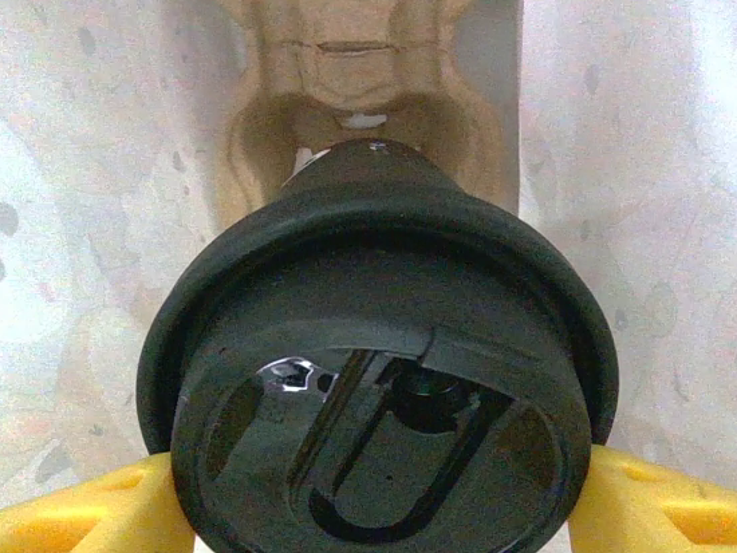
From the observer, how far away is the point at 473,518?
0.087m

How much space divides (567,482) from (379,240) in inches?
1.96

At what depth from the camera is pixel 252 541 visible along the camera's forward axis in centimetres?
8.9

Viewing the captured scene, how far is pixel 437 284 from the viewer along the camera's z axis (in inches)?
3.09

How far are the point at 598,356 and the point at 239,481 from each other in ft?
0.215

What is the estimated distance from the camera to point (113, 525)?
0.067 meters

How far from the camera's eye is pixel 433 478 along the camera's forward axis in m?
0.083

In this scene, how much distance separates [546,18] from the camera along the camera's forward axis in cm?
19.9

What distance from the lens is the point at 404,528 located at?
0.289 ft

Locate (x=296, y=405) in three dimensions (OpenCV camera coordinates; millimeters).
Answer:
(-10, 19, 76)

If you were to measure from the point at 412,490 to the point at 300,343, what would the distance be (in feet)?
0.109

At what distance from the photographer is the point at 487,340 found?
0.072 meters

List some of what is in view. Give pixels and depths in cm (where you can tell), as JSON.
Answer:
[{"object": "cardboard tray", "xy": [366, 82]}, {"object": "coffee cup", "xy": [379, 350], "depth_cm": 7.1}]

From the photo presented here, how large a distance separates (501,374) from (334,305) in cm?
2.5

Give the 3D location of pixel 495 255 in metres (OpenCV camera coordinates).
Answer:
(0.021, -0.004, 0.086)
